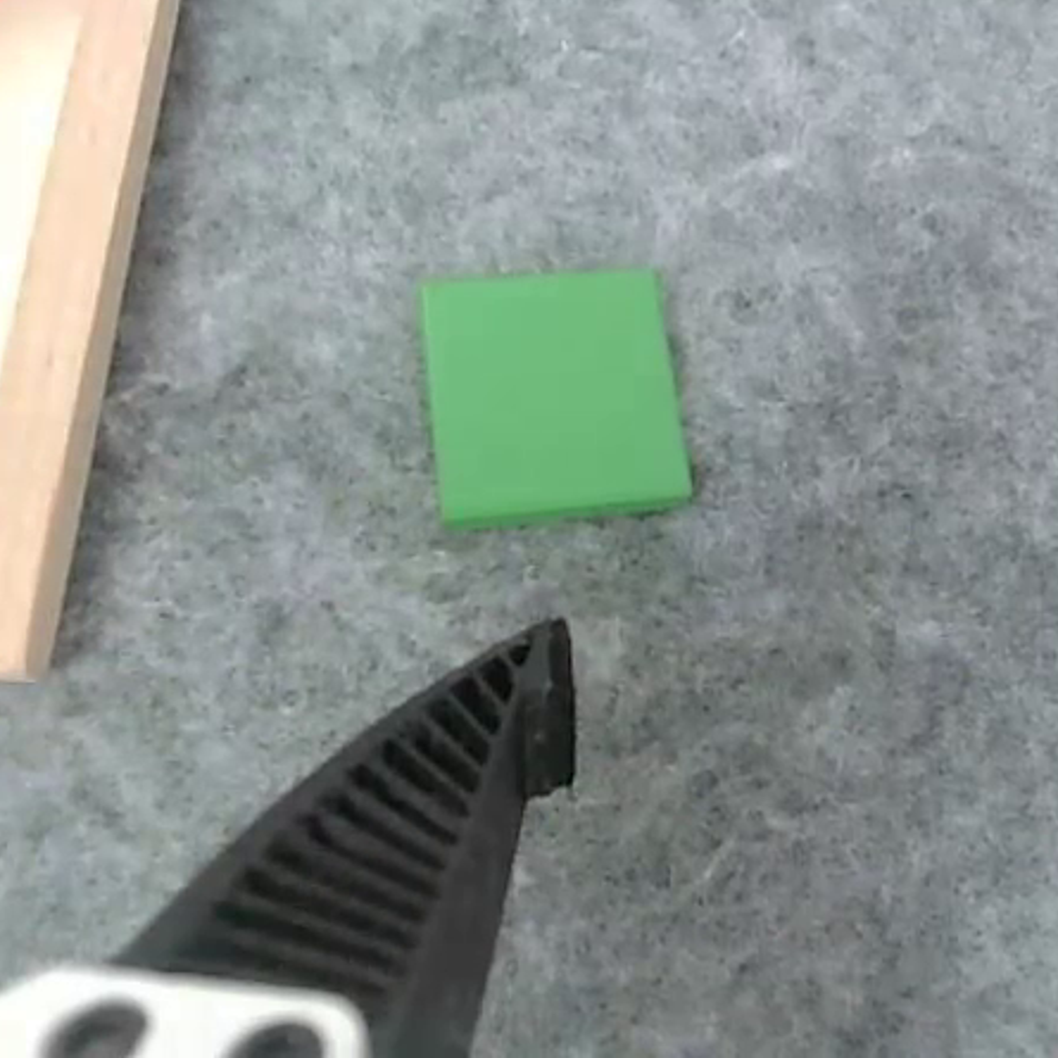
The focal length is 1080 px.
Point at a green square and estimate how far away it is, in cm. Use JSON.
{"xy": [552, 393], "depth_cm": 15.6}
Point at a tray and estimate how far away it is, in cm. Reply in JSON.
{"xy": [24, 393], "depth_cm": 14.4}
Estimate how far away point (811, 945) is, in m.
0.152
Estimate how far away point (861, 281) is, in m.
0.178
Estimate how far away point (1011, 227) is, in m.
0.185
